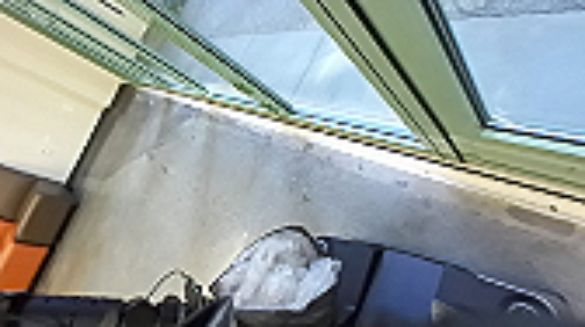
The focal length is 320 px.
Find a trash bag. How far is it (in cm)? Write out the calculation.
Position in the image: (280, 280)
Opposite edges: (221, 276), (336, 276)
Size in pixels = 336 - 221 = 115 px
Actual size ≈ 27.1 cm
Distance from the camera = focal length · actual size / size in pixels = 320 · 27.1 / 115 = 75.4 cm
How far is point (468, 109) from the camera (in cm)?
75.9
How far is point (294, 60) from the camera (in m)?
1.628
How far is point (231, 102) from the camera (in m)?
2.101
